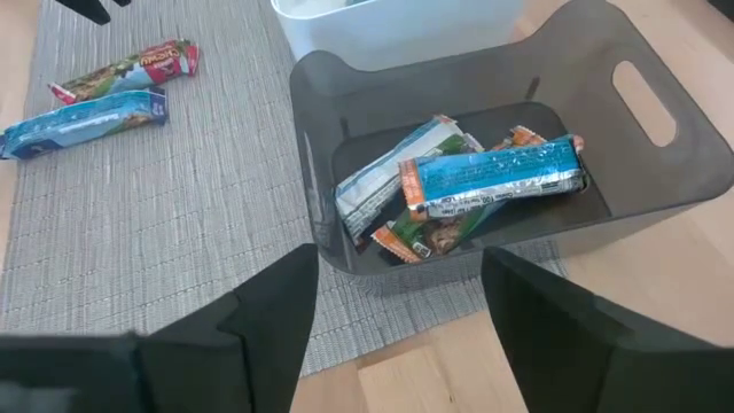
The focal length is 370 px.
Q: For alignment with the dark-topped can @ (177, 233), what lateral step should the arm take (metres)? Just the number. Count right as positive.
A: not in this picture
Q: Locate the dark bin and estimate the distance from the camera (metres).
A: (642, 150), 0.212 metres
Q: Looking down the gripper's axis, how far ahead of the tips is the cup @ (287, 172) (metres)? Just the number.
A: not in view
